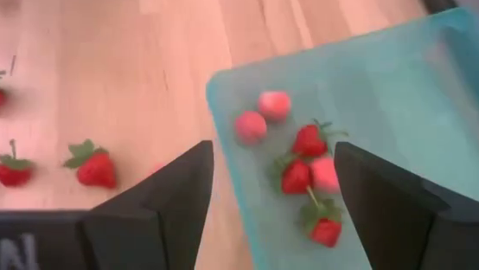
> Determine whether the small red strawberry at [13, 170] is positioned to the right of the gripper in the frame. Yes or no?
No.
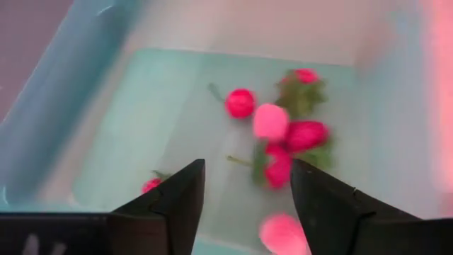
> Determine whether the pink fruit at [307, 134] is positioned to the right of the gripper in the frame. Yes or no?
Yes.
